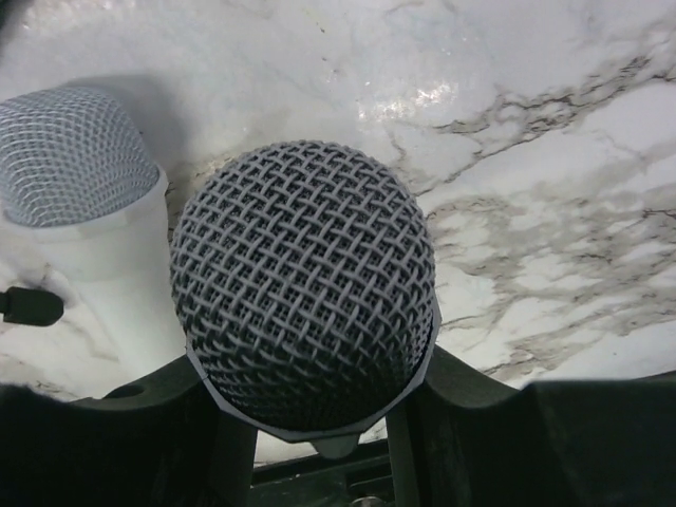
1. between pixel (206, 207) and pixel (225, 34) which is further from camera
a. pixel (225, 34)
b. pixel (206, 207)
a. pixel (225, 34)
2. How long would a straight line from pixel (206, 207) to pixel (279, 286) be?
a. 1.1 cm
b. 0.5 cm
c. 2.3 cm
c. 2.3 cm
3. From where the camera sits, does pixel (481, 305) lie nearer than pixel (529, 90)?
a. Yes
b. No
b. No
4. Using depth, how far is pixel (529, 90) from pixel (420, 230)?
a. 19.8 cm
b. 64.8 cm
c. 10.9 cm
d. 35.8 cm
c. 10.9 cm
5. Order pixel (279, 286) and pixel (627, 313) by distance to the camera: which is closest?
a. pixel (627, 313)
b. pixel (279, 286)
b. pixel (279, 286)
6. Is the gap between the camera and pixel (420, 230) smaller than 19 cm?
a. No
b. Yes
b. Yes
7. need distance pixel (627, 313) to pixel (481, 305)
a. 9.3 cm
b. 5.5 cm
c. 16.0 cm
a. 9.3 cm
